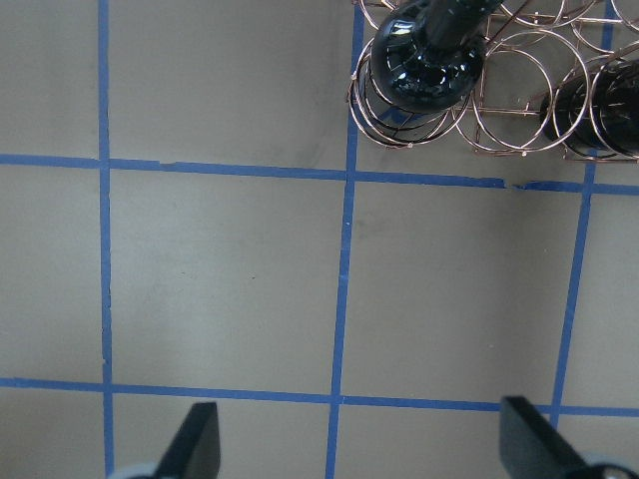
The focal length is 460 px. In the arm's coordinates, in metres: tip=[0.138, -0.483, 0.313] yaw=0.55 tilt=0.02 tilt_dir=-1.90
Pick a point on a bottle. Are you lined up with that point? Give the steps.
Bottle: at (429, 45)
Where the gripper would land: (338, 265)
Gap right in the picture ≈ 0.047 m
Gap up in the picture ≈ 0.154 m
Picture right, in the arm's axes = (cos(yaw), sin(yaw)) = (cos(0.55), sin(0.55)) = (0.853, 0.523)
Picture up, in the arm's axes = (-sin(yaw), cos(yaw)) = (-0.523, 0.853)
Move = gap right · picture right + gap up · picture up = 0.047 · (0.853, 0.523) + 0.154 · (-0.523, 0.853) = (-0.040, 0.156) m
Goal = tip + move = (0.138, -0.483) + (-0.040, 0.156) = (0.098, -0.327) m
Distance to move = √((-0.040)² + 0.156²) = 0.161 m
Lined up (within 0.02 m)? 0.161 ≥ 0.02, so no
